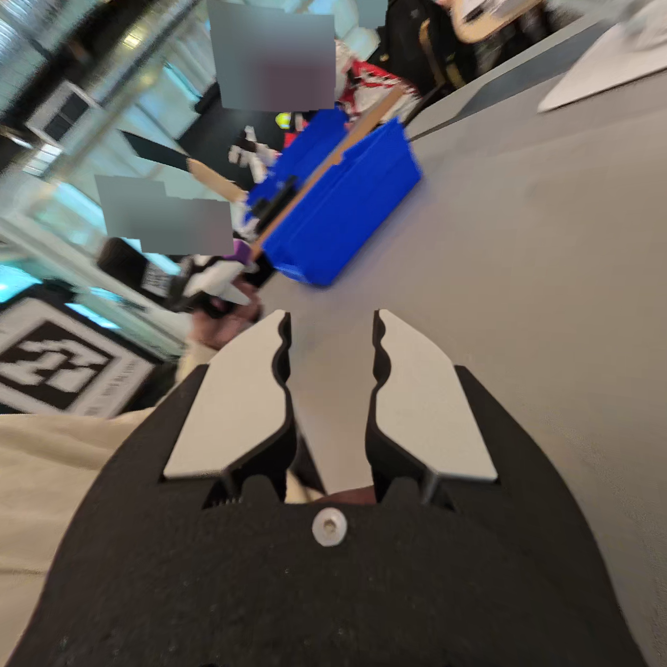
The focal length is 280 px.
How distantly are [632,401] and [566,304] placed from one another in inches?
2.88

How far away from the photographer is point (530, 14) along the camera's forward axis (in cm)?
211.4

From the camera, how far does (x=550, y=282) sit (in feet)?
0.668

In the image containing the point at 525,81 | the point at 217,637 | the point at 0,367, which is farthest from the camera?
the point at 0,367

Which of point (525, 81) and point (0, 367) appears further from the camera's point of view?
point (0, 367)

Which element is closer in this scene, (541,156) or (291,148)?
(541,156)

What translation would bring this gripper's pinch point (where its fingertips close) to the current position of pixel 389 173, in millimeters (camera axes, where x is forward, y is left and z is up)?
(322, -95, 257)

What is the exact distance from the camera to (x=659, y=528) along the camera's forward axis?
4.24 inches

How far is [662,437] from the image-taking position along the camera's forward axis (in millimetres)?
121

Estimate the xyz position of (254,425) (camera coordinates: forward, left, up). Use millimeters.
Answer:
(72, 20, -24)

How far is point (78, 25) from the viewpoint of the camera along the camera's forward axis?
237.2 centimetres

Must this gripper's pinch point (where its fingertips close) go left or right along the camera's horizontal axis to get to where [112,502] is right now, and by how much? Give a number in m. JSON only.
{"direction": "left", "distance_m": 0.044}

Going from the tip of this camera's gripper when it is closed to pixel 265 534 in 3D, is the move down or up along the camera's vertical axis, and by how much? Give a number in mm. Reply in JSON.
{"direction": "down", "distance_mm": 44}

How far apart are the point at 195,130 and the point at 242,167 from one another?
1.985ft

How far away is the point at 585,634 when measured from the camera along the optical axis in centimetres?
3.9

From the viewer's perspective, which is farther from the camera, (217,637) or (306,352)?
(306,352)

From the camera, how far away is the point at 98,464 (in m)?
0.329

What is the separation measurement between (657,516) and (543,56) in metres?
0.679

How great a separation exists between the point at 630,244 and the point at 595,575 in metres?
0.224

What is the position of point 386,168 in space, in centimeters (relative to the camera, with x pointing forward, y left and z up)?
(45.9, -8.7, 27.1)

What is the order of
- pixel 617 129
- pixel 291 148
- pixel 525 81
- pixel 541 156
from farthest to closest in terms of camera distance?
1. pixel 291 148
2. pixel 525 81
3. pixel 541 156
4. pixel 617 129

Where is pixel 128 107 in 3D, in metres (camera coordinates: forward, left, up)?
(3.832, 2.809, 3.094)

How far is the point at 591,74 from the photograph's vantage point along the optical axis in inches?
12.93

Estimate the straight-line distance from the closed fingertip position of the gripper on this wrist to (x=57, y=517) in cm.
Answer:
32.9

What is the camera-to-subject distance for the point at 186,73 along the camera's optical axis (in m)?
3.854

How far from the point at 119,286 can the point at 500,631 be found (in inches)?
211.71

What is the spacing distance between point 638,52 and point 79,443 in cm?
76.3
